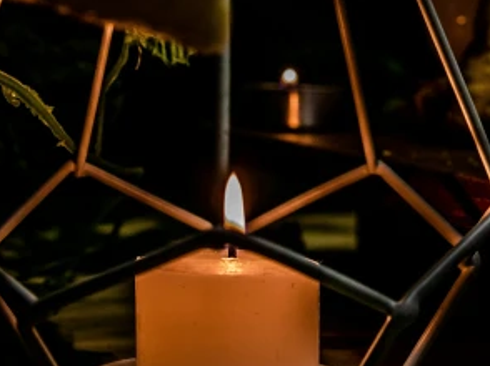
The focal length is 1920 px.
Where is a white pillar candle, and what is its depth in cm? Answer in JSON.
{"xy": [227, 331], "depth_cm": 70.7}
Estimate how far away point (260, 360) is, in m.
0.711
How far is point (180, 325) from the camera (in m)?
0.709
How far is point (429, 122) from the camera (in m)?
1.146
